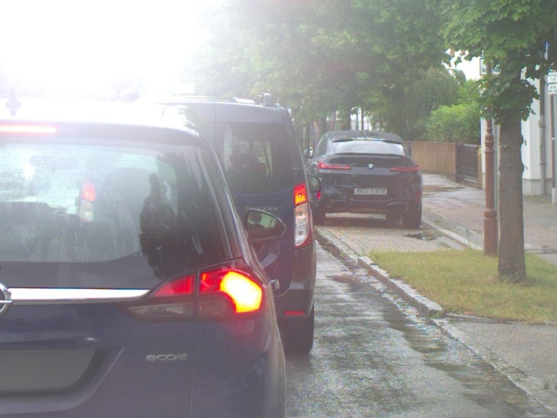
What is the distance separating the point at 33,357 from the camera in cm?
538

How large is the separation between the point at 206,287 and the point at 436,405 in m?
5.41

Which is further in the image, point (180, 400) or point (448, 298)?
point (448, 298)

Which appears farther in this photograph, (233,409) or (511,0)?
(511,0)

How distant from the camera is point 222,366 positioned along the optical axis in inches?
215

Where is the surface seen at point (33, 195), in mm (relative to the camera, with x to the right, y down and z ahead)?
(-721, -39, 5386)

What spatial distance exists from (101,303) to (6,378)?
368 millimetres

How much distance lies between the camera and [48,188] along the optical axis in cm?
541

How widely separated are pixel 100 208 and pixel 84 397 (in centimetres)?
55

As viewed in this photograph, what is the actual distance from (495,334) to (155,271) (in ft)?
29.8

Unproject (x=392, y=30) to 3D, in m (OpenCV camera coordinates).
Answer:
(2.68, -4.17, 43.20)

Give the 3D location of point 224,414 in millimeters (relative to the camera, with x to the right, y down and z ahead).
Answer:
(-161, 603, 5429)

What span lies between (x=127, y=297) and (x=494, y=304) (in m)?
10.7

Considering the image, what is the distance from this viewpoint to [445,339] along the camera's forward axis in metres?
14.2

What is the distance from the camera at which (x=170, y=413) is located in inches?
215

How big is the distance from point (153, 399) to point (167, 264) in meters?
0.40

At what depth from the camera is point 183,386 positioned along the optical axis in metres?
5.44

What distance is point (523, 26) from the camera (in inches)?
650

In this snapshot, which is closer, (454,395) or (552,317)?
(454,395)

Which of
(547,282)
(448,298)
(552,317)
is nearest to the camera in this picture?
(552,317)

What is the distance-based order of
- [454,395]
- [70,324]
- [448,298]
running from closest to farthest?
[70,324]
[454,395]
[448,298]

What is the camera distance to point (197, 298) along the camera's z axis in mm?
5469

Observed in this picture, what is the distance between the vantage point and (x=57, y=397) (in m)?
5.36
